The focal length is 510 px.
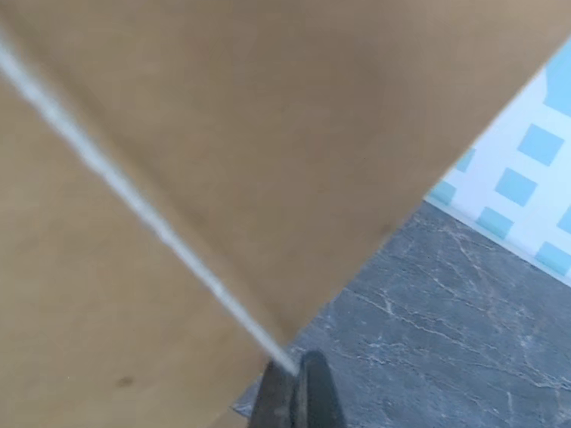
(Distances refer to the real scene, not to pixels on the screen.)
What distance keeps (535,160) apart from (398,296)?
171 millimetres

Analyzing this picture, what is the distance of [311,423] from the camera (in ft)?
0.28

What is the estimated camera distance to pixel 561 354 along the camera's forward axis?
16.74 inches

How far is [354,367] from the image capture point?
1.293ft

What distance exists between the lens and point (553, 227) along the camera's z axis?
480mm

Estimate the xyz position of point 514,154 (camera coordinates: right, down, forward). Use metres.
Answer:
(0.212, -0.053, 0.462)

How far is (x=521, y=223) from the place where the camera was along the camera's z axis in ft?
1.63

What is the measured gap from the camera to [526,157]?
0.46 meters

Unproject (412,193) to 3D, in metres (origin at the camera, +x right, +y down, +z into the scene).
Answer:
(0.022, -0.004, 0.088)

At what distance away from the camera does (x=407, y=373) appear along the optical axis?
39.8 cm

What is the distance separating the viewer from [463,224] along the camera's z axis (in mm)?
493

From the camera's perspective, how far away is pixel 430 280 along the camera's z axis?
0.45m

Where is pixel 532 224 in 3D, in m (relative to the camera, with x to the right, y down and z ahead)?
(0.237, 0.006, 0.492)
